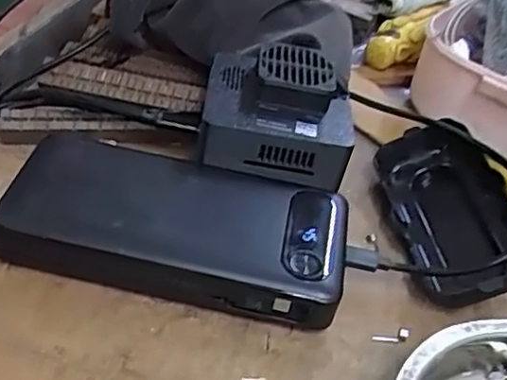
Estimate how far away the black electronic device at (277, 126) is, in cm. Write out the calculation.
Endpoints: (201, 117), (351, 116)
Actual size ≈ 7.6 cm
Size in pixels = √((351 - 201)² + (117 - 116)²) = 150 px
Focal length ≈ 650 px
Depth = focal length · actual size / size in pixels = 650 · 7.6 / 150 = 32.9 cm
